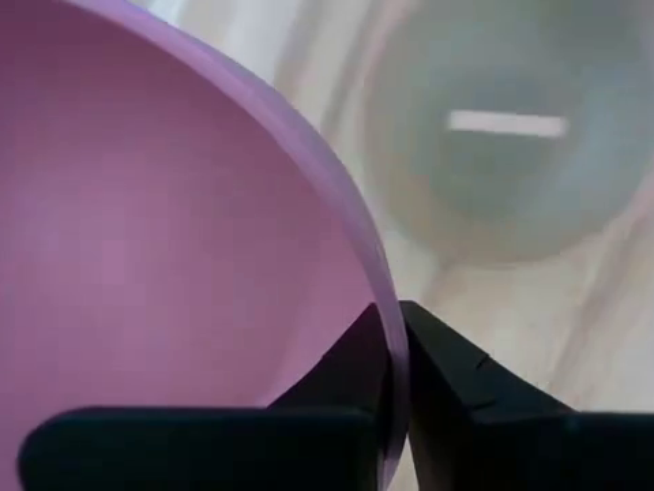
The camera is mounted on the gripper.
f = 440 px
the spot at (512, 349) distance from lens: 0.311 m.
the spot at (551, 78) depth (from camera): 0.305 m.
more distant of the spot at (518, 108) / the spot at (350, 368): The spot at (518, 108).
